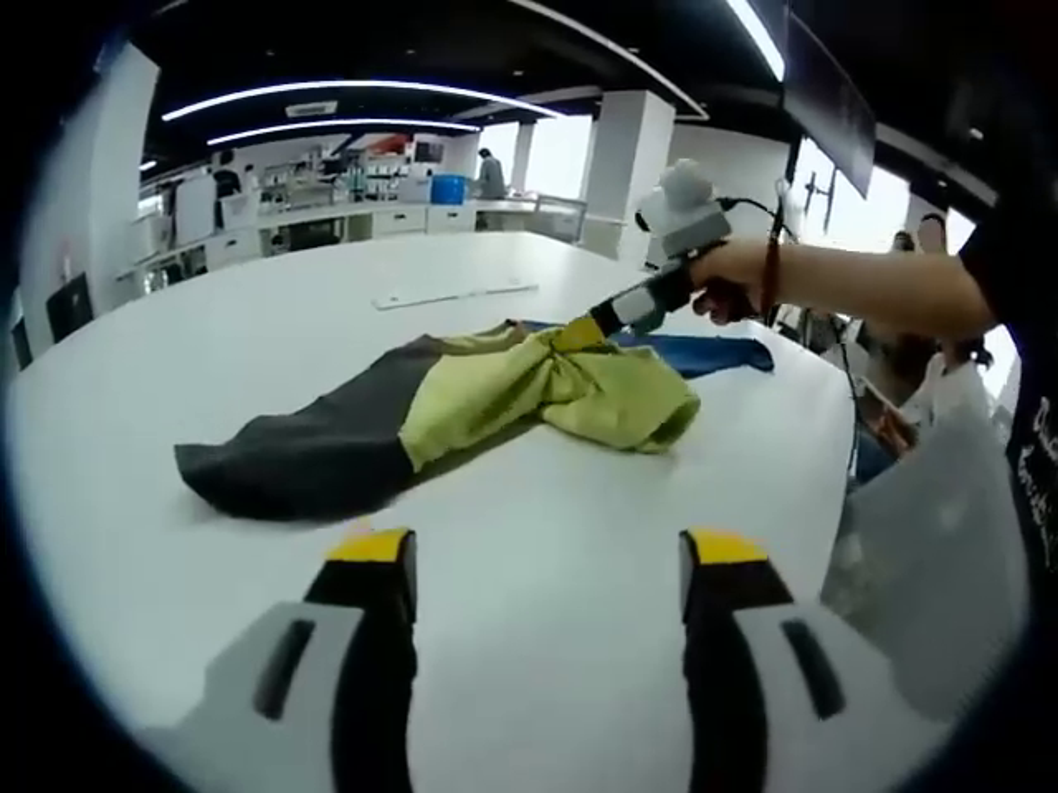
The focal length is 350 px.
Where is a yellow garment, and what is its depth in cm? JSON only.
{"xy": [607, 395], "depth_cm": 27.4}
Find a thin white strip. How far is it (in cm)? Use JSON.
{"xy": [347, 123], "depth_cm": 401.0}
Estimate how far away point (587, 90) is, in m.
3.562
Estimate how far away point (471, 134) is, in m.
5.643
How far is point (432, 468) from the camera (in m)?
0.224
